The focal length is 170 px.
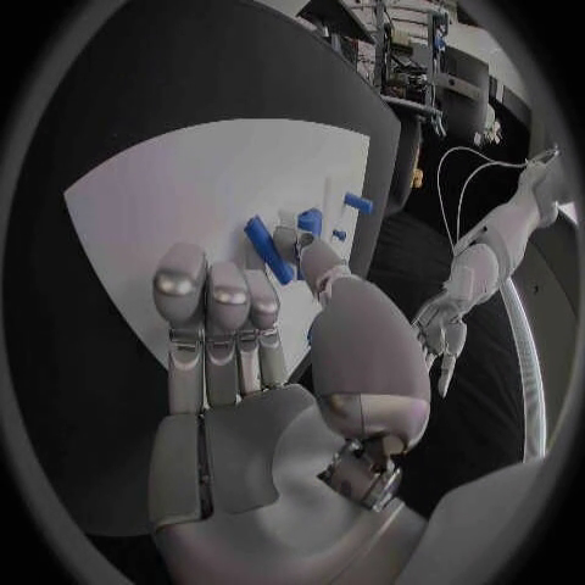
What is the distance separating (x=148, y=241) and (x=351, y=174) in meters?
0.268

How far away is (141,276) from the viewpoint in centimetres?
7.7

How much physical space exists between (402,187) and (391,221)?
44.03 inches

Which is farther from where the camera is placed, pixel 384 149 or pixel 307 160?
pixel 384 149

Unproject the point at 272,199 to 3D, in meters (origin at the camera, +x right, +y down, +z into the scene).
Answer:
(-0.013, -0.065, 0.134)

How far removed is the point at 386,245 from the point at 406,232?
0.652 metres

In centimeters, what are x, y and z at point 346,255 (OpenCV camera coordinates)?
(13.4, -6.7, 35.4)

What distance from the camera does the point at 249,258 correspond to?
0.464ft

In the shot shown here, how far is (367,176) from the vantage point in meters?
0.285

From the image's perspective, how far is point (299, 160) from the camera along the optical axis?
0.447 ft

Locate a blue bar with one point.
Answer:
[267, 250]

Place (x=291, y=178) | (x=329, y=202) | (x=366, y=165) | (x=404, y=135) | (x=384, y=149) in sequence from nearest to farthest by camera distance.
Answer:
(x=291, y=178)
(x=329, y=202)
(x=366, y=165)
(x=384, y=149)
(x=404, y=135)

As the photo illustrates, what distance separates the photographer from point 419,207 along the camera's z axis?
7.140 feet

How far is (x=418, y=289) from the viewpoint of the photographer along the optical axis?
1278 millimetres

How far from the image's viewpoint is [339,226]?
0.819 ft

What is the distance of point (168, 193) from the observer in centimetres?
7.3

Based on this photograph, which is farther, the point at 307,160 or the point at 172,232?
the point at 307,160

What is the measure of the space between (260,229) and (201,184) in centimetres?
5.1

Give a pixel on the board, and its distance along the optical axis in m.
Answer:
(160,195), 0.070 m
